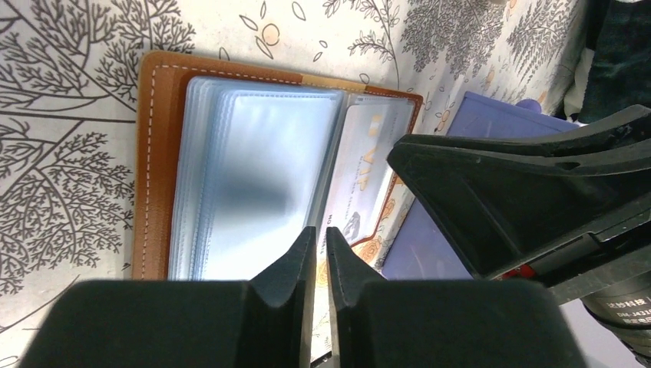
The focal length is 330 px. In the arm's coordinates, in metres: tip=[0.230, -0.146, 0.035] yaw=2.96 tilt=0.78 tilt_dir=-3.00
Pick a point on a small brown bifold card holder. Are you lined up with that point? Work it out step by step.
Small brown bifold card holder: at (168, 68)
Going straight down, the gripper lands at: (296, 208)
Offset right in the image ≈ -0.039 m
Offset up in the image ≈ 0.074 m
Image right, in the arm's axes = (cos(yaw), sin(yaw)) = (cos(2.96), sin(2.96)) = (-0.984, 0.181)
Image up, in the arm's axes = (-sin(yaw), cos(yaw)) = (-0.181, -0.984)
Move = offset right × image right + offset up × image up = -0.039 × (-0.984, 0.181) + 0.074 × (-0.181, -0.984) = (0.025, -0.080) m
Target = tip + move = (0.230, -0.146) + (0.025, -0.080) = (0.255, -0.226) m
Length of the move = √(0.025² + (-0.080)²) = 0.084 m
Lined up (within 0.02 m)? 0.084 ≥ 0.02, so no
